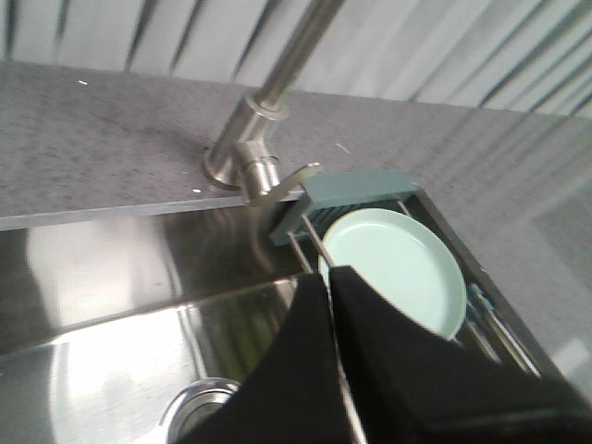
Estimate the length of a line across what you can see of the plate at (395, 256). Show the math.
Real span ≈ 17.0 cm
Edge pixels: (340, 217), (465, 306)
Apparent span = √((465 − 340)² + (306 − 217)²) = 153 px
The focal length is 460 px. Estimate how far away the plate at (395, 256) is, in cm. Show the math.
Depth = focal length × real span / apparent span = 460 × 17.0 / 153 = 51.1 cm
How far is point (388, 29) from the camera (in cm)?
60.8
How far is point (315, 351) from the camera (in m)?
0.080
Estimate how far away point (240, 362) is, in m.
0.538
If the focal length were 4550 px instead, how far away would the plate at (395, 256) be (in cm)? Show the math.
Depth = focal length × real span / apparent span = 4550 × 17.0 / 153 = 505.6 cm
